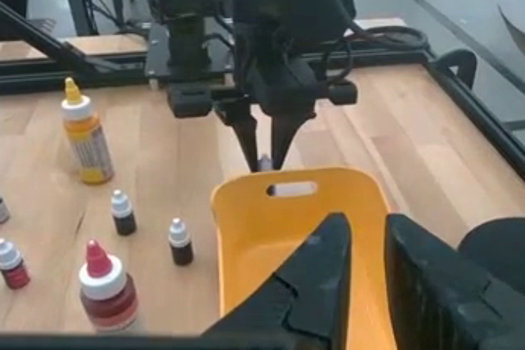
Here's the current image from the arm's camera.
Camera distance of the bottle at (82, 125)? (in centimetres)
roughly 49.6 centimetres

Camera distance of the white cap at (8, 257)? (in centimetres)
roughly 40.6 centimetres

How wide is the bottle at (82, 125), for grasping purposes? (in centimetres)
roughly 3.6 centimetres

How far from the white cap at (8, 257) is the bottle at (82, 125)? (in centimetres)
roughly 14.9 centimetres

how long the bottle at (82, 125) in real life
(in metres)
roughly 0.117 metres

